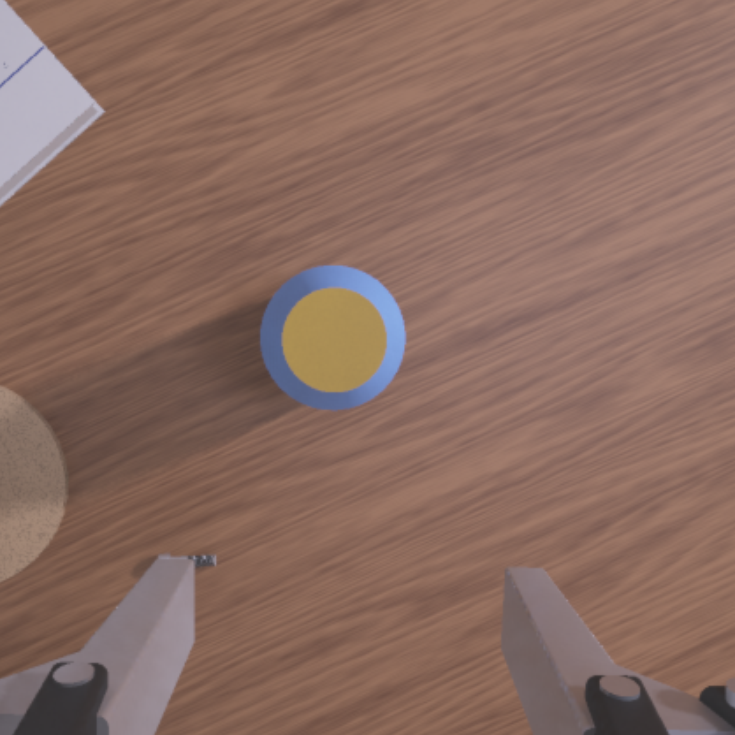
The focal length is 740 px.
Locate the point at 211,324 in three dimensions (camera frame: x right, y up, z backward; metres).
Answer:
(-0.064, 0.018, -0.304)

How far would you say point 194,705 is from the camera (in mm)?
313

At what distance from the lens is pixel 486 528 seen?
0.317 meters

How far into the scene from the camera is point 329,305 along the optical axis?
0.687 ft

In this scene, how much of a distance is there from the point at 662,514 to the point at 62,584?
25.7 cm

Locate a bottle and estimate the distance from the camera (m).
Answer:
(333, 338), 0.210 m

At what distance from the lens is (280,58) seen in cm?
29.9

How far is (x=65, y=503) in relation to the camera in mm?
304

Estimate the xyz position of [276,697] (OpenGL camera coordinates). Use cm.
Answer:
(-3.9, -14.1, -31.5)

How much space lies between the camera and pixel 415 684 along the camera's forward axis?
1.045 feet

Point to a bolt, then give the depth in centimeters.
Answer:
[199,560], 30.4 centimeters

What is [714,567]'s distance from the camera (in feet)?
1.063

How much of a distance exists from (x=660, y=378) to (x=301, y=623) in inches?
7.29

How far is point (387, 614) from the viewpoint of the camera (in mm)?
316
